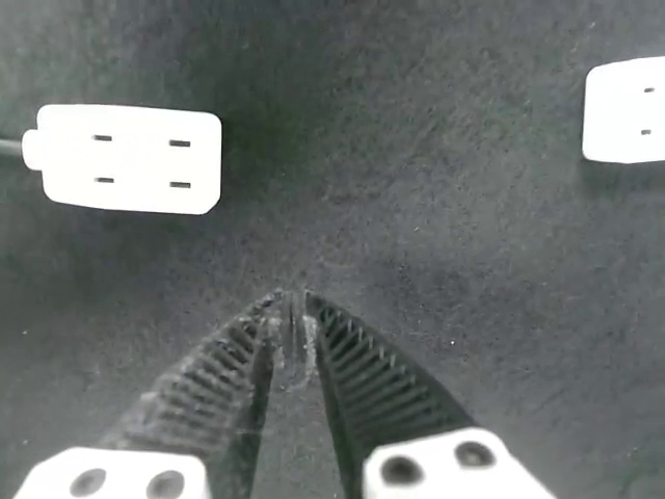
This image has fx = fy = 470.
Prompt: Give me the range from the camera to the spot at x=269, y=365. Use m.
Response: ~0.114 meters

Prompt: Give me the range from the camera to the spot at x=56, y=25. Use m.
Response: ~0.142 meters

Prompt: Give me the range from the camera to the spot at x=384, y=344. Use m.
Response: ~0.108 meters

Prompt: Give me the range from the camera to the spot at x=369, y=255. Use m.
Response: ~0.165 meters

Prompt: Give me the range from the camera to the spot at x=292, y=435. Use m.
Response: ~0.184 meters

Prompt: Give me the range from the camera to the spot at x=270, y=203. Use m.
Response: ~0.159 meters

